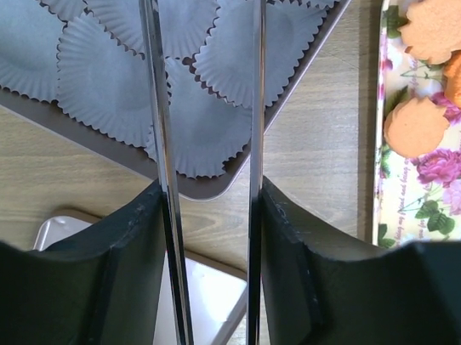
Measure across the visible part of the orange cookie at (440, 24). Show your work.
True span ≈ 3.7 cm
Opposite edges: (424, 0), (457, 50)
Span in pixels = √((457 − 424)² + (50 − 0)²) = 60 px
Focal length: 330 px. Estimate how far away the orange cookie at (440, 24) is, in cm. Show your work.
Depth = focal length × true span ÷ span in pixels = 330 × 3.7 ÷ 60 = 20.4 cm
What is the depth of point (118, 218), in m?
0.096
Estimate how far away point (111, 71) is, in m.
0.221
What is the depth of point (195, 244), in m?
0.275
